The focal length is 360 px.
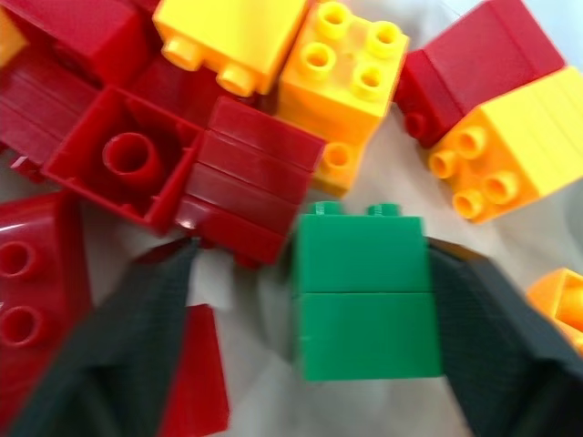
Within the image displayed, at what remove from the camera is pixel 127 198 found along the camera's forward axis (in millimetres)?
95

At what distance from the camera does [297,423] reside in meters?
0.10

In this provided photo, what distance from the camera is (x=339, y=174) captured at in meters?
0.11

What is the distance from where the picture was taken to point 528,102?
0.10 metres

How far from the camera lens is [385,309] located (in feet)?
0.29

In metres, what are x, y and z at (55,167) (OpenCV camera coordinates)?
(-0.053, -0.012, 0.081)

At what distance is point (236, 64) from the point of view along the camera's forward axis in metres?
0.09

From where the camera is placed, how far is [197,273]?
10.5 cm

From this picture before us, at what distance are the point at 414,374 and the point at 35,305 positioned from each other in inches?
3.44

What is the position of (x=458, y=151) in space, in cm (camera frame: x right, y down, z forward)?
(5.4, -2.1, 11.2)

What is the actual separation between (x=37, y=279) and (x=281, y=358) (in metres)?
0.06

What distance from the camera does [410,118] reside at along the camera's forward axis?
0.12 metres

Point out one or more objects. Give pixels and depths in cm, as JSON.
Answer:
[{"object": "green block", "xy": [364, 301], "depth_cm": 8.7}, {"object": "red brick", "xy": [256, 195], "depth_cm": 9.4}]

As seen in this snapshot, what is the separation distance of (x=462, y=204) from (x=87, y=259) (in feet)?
0.38

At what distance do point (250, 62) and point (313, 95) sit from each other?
0.77 inches

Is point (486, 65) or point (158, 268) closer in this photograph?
point (158, 268)

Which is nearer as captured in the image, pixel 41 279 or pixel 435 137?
pixel 41 279
